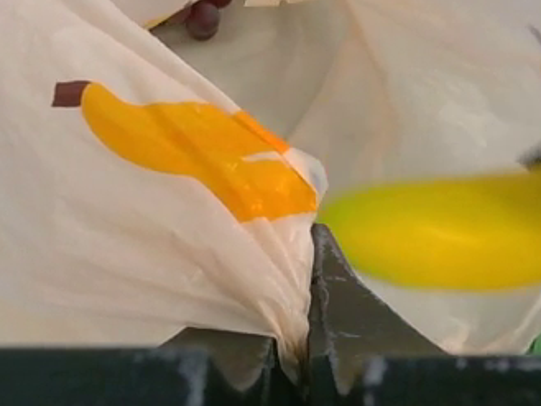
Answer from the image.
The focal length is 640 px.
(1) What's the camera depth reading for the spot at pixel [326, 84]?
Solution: 40.3cm
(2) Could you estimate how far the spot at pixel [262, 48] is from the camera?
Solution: 41.3cm
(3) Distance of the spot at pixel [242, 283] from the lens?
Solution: 10.7cm
